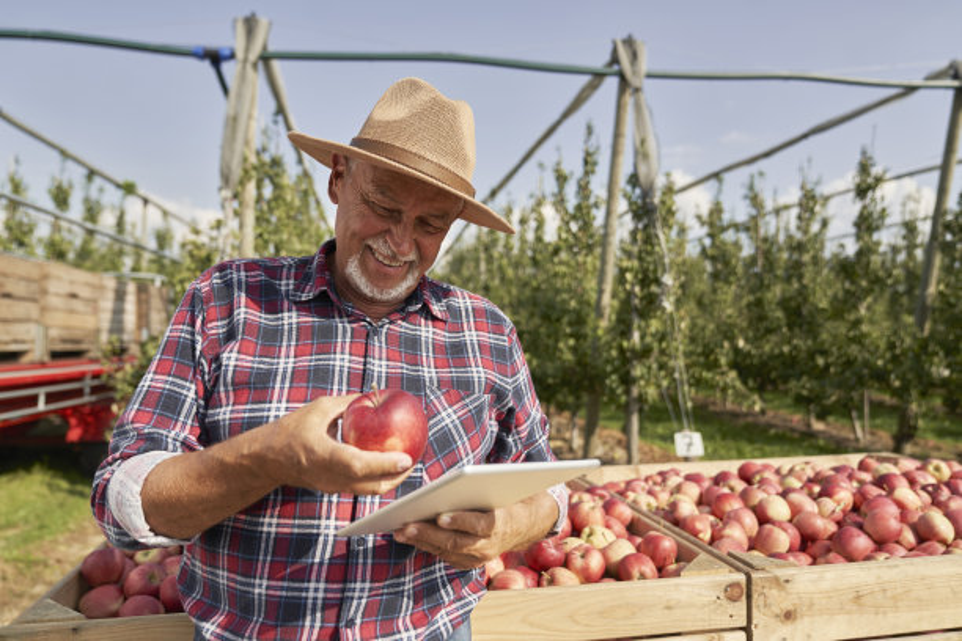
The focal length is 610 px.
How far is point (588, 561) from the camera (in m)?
2.41
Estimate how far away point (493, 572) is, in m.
2.41
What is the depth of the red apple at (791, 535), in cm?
276.0
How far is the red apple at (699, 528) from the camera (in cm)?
281.2
